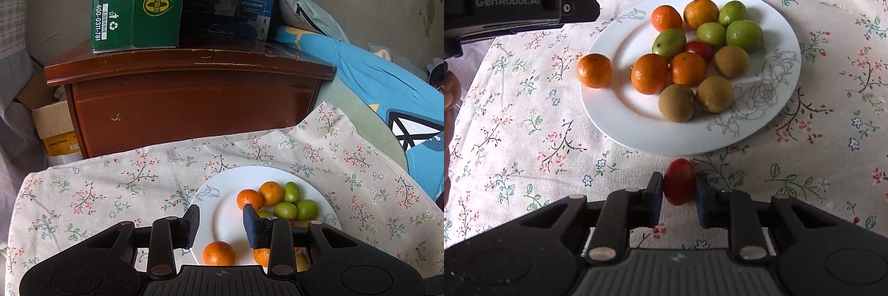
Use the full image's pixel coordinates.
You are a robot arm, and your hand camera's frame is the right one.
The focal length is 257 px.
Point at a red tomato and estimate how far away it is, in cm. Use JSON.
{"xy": [680, 181], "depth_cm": 13.7}
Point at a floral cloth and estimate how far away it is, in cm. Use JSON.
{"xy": [852, 128], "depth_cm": 16.1}
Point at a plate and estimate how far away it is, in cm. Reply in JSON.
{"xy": [625, 124], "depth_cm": 20.0}
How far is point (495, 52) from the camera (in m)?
0.348
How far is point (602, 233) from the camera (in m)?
0.066
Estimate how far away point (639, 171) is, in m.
0.186
